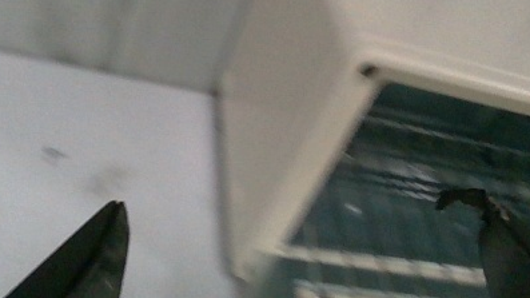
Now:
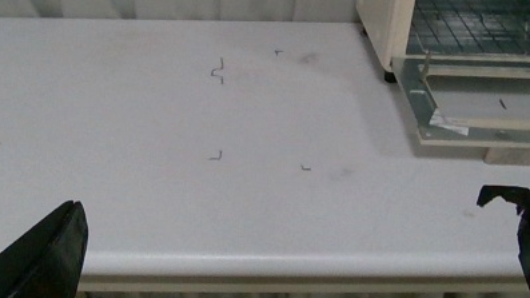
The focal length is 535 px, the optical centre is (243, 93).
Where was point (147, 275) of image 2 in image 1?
out of view
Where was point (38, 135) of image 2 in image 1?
out of view
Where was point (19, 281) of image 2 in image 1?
on the gripper
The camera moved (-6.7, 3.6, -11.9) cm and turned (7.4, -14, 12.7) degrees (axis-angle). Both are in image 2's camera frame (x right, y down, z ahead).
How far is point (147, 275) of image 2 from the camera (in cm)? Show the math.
Same point in image 1: out of view, so can't triangulate
Estimated depth ≈ 41.2 cm
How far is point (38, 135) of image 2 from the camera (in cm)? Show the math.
Same point in image 1: out of view, so can't triangulate
Estimated depth ≈ 56.0 cm
